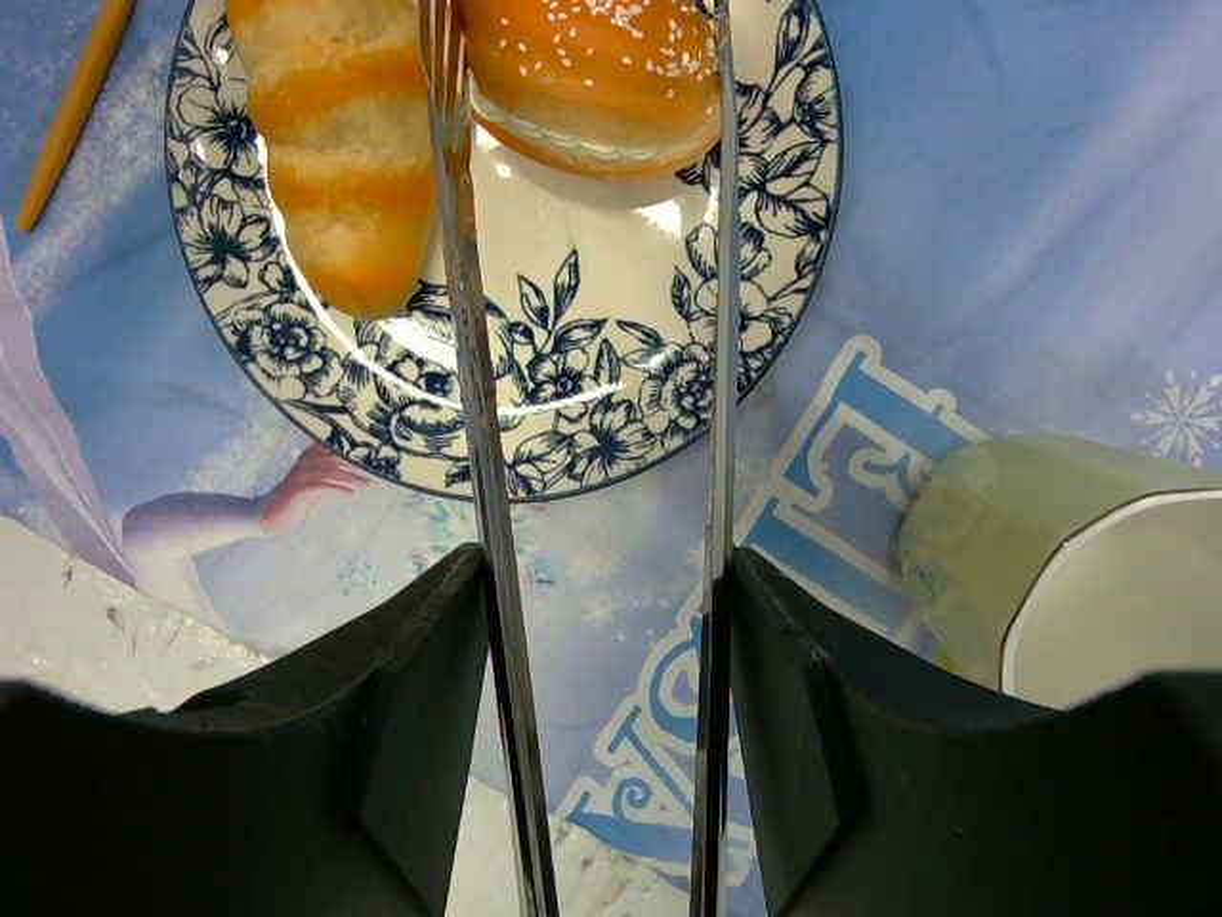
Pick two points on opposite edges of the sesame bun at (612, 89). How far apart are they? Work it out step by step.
True size ≈ 7.1 cm
Endpoints: (474, 89), (718, 89)
Size in the image = 718 − 474 = 244 px
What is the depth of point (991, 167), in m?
0.243
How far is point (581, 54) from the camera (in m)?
0.197
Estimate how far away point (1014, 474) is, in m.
0.207
